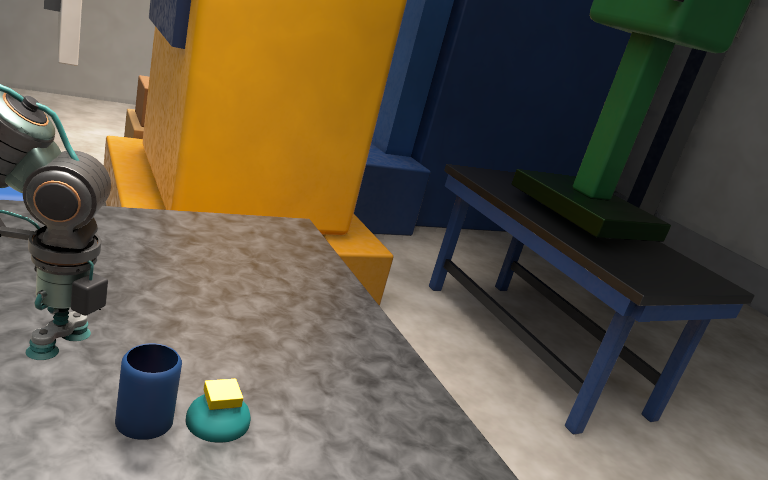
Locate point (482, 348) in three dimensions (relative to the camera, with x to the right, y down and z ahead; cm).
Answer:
(55.8, 61.4, 346.1)

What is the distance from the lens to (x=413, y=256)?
4.449 meters

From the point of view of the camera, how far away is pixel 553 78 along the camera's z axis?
16.324 feet

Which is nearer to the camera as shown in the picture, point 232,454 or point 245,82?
point 232,454

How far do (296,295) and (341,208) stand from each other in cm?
175.1

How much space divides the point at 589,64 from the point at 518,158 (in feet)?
3.137

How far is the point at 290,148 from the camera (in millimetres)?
3120

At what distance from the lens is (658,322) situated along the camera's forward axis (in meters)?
4.473

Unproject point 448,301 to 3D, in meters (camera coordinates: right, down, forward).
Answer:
(0.412, 0.393, 3.909)

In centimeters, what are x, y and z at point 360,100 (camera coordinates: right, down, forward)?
(-12.2, -72.3, 316.9)

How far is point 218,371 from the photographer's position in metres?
1.302

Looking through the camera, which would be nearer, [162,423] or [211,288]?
[162,423]

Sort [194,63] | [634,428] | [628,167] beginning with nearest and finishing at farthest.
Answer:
[194,63] < [634,428] < [628,167]

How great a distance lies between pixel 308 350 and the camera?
1.460 metres

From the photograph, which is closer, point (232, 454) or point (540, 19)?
point (232, 454)

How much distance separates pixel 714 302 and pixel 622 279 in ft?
1.656

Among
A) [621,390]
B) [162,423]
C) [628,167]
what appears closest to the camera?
[162,423]

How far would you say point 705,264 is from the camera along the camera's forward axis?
570.7 centimetres

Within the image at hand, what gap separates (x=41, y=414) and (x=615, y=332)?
2.319m

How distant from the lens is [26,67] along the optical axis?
18.846 ft

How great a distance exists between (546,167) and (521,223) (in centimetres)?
240.0

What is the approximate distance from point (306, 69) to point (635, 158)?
15.622 feet

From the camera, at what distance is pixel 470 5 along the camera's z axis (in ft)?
14.327
